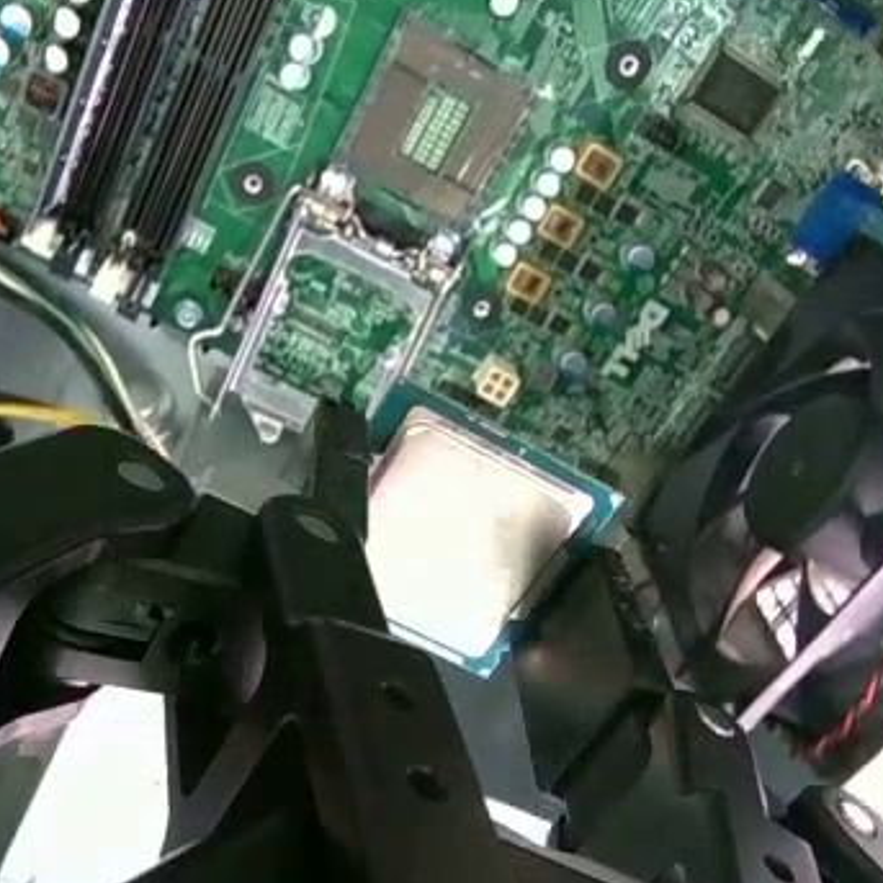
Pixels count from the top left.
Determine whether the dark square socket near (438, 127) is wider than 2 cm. Yes.
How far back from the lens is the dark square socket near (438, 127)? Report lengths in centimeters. 27.4 cm.
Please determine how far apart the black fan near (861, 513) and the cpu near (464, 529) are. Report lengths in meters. 0.107 m.
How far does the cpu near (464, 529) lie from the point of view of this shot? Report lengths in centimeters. 14.8 cm.
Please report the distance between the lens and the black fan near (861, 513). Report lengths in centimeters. 21.0 cm.
